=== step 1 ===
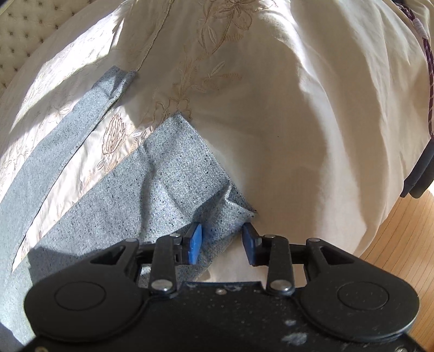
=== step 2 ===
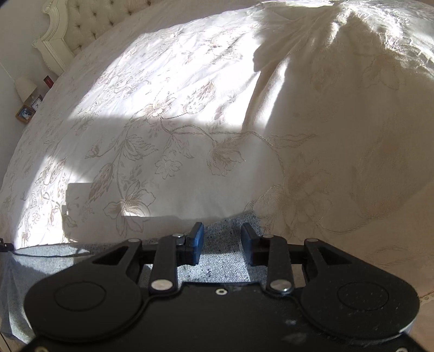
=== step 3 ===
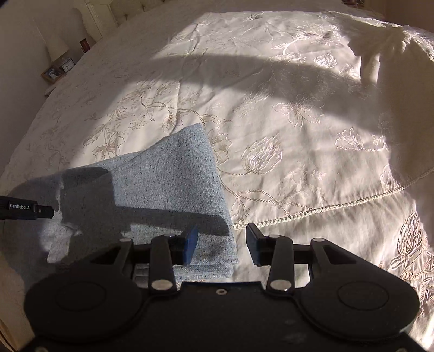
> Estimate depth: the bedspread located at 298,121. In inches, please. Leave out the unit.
10.7
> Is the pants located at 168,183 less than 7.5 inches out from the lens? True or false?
false
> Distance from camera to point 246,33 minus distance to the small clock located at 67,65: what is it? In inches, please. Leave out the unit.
-29.6
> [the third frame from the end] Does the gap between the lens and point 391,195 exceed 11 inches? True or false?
false
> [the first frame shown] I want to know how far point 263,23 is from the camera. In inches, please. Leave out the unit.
4.7
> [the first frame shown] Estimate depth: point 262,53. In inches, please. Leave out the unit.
5.2
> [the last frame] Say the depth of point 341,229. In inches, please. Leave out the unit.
7.0
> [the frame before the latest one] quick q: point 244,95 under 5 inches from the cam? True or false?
false
